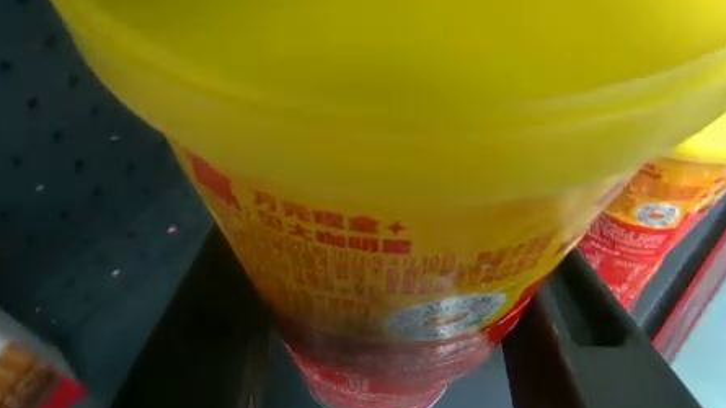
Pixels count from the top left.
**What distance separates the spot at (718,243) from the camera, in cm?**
41.5 centimetres.

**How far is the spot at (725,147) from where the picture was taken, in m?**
0.185 metres.

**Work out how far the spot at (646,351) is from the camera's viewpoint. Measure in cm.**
7.6 centimetres.

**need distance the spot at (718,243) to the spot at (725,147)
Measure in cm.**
27.5 centimetres.

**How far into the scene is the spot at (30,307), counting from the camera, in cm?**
33.8 centimetres.

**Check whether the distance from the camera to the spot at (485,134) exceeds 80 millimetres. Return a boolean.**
False

